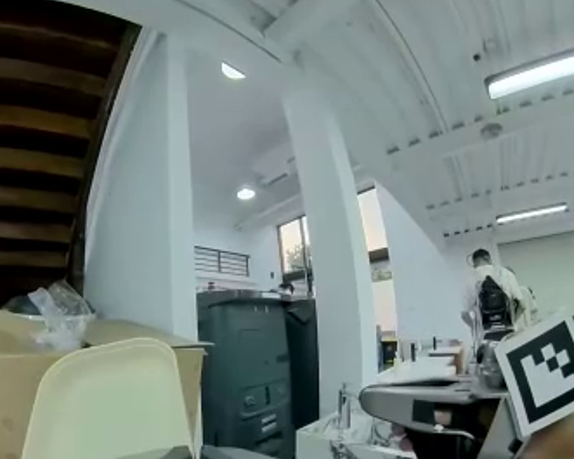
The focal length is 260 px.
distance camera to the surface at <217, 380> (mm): 916
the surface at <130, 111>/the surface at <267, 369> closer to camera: surface at <267, 369>
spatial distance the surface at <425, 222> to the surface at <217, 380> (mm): 4468
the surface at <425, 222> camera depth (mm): 4519
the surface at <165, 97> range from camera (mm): 1089
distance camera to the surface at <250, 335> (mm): 1093
